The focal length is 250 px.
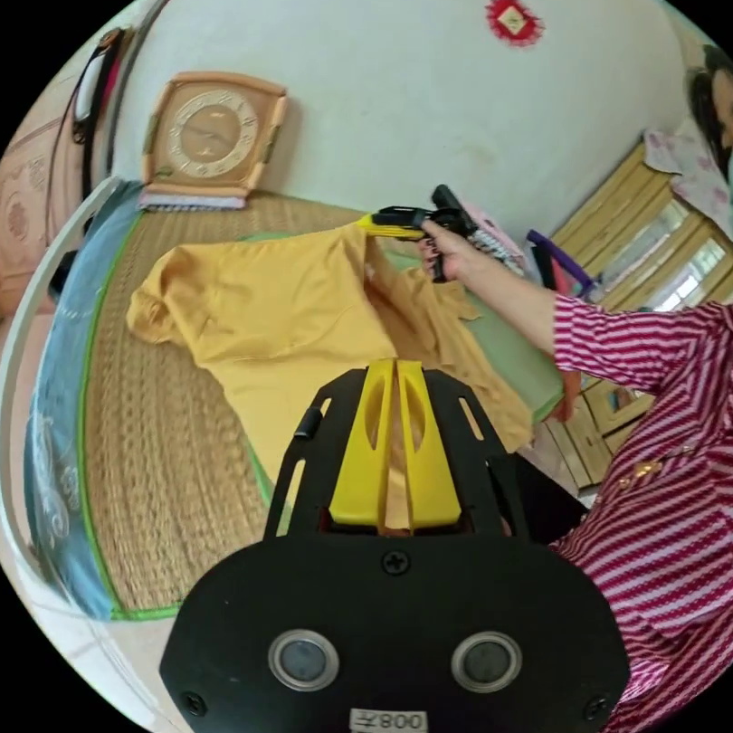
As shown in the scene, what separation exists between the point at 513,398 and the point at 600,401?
59.41 inches

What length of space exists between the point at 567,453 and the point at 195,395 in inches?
95.47

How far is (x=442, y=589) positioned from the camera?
39 mm

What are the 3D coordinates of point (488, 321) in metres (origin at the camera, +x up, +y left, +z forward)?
(0.202, -0.535, 1.032)

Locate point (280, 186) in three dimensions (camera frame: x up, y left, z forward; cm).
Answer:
(72.6, 37.2, 86.5)

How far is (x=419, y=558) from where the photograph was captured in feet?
0.15

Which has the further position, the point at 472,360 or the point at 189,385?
the point at 472,360

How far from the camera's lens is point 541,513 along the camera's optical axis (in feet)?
1.53

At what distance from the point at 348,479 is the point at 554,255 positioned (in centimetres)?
201.9

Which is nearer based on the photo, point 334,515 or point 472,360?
point 334,515

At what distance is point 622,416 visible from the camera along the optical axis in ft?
4.19

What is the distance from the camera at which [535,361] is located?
3.340 feet

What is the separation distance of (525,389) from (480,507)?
0.99 metres

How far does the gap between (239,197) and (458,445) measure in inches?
41.28

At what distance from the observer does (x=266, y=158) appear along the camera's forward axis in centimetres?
66.2

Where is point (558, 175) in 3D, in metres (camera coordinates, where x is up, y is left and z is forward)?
(1.337, -1.261, 1.109)

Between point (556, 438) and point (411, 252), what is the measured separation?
185.3cm

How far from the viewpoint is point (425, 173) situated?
99.4cm

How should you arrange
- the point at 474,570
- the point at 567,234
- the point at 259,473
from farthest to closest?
the point at 567,234
the point at 259,473
the point at 474,570

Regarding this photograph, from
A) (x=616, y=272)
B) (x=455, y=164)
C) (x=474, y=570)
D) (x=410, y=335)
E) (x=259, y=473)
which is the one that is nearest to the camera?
(x=474, y=570)

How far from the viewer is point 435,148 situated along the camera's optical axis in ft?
2.90

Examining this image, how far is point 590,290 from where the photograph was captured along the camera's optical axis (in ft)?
4.32

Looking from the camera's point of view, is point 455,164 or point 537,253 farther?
point 537,253
